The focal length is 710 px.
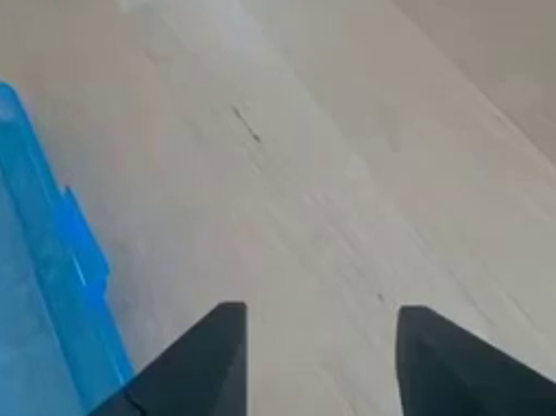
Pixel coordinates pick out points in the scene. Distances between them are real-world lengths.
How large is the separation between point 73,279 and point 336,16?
0.148 meters

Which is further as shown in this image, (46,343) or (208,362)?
(46,343)

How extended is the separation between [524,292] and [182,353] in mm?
149

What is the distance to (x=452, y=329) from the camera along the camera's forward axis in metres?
0.094

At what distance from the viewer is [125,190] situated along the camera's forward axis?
0.275m

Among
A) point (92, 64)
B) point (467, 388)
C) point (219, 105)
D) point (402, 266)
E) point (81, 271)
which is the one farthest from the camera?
point (92, 64)

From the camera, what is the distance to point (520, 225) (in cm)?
21.9

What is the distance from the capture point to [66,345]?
24.5 centimetres

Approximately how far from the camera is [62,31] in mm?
340

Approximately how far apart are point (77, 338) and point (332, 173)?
108 mm

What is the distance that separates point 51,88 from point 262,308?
16.0 centimetres

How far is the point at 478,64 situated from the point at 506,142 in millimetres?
36

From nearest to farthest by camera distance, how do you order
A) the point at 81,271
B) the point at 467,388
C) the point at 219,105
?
the point at 467,388 < the point at 81,271 < the point at 219,105

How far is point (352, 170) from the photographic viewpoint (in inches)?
9.77

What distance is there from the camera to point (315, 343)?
0.719 ft

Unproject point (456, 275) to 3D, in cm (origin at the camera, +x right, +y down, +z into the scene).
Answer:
(5.5, 2.1, 21.7)

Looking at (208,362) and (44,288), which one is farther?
(44,288)

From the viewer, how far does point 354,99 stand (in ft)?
0.867

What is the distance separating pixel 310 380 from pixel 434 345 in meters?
0.130

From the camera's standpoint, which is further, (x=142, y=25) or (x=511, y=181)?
(x=142, y=25)

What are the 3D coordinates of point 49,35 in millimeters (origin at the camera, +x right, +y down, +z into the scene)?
(-112, -84, 342)

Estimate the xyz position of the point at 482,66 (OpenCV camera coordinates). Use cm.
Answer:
(7.3, -5.0, 25.4)

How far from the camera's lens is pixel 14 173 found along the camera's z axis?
0.295 metres
